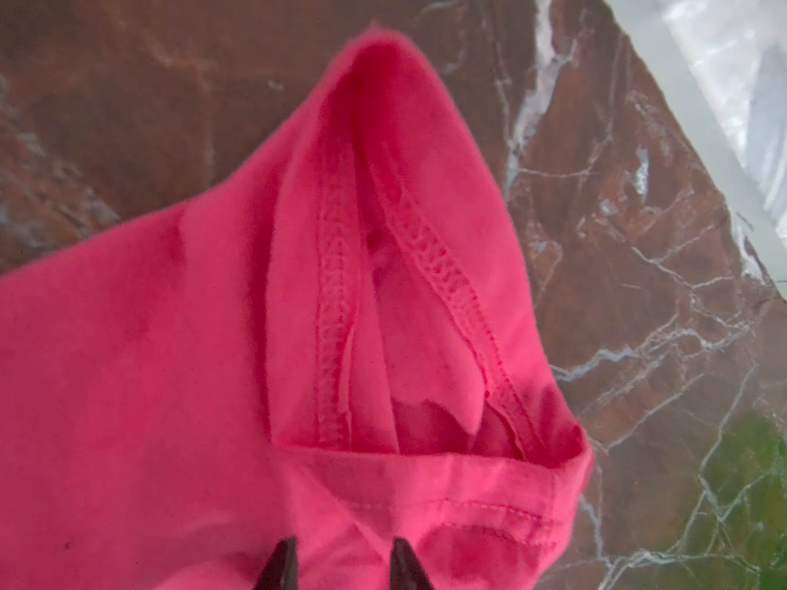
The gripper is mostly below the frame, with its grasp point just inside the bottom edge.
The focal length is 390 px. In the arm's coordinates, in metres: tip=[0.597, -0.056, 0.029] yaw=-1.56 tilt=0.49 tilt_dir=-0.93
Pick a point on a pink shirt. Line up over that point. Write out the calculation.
Pink shirt: at (62, 418)
Where the gripper would land: (327, 544)
Offset right in the picture ≈ -0.054 m
Offset up in the picture ≈ 0.040 m
Picture right, in the arm's axes = (cos(yaw), sin(yaw)) = (cos(-1.56), sin(-1.56)) = (0.011, -1.000)
Picture up, in the arm's axes = (-sin(yaw), cos(yaw)) = (1.000, 0.011)
Move = offset right × picture right + offset up × picture up = -0.054 × (0.011, -1.000) + 0.040 × (1.000, 0.011) = (0.039, 0.054) m
Goal = tip + move = (0.597, -0.056) + (0.039, 0.054) = (0.636, -0.002) m
Distance to move = √(0.039² + 0.054²) = 0.067 m
Already lined up (within 0.02 m)? 0.067 ≥ 0.02, so no
